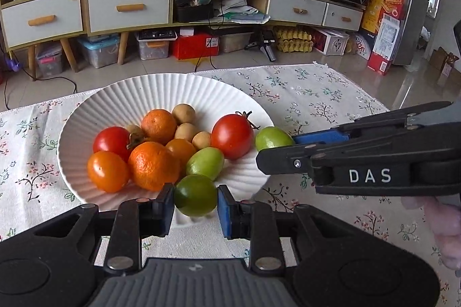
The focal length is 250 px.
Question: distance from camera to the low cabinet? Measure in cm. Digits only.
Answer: 95.5

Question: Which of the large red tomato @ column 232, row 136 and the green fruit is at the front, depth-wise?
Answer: green fruit

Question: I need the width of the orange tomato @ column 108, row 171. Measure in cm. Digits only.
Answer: 3.6

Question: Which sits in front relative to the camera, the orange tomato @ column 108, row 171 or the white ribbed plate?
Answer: orange tomato

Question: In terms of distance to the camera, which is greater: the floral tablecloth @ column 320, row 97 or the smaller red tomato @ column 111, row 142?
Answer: floral tablecloth

